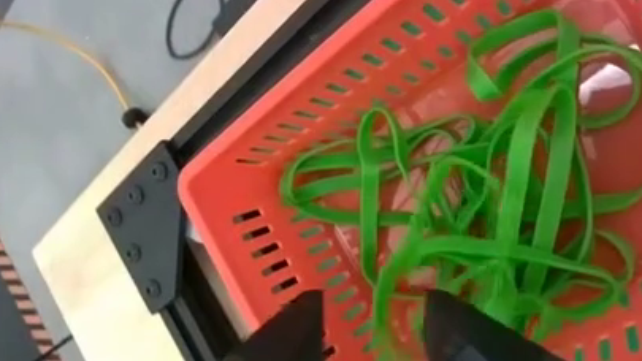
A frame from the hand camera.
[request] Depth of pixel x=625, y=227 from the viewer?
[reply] 157 millimetres
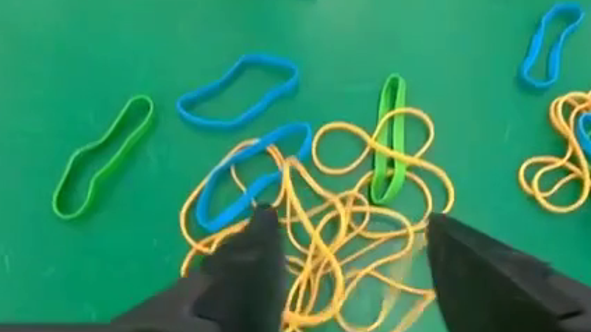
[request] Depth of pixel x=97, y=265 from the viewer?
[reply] 231 millimetres
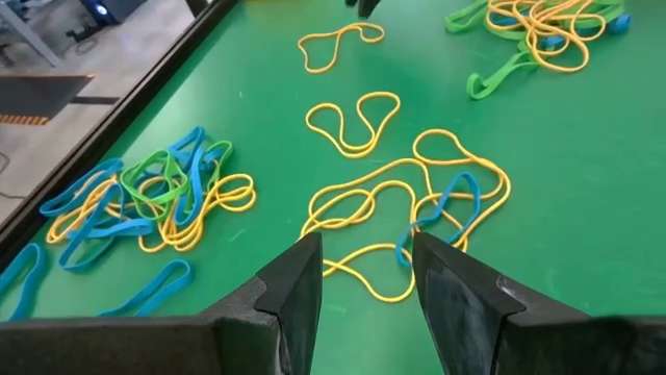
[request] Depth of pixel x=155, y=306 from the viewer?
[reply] 231 millimetres
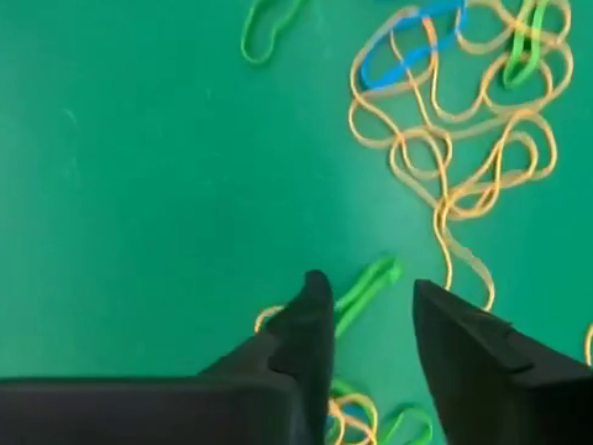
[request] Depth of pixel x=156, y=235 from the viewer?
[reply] 262 millimetres
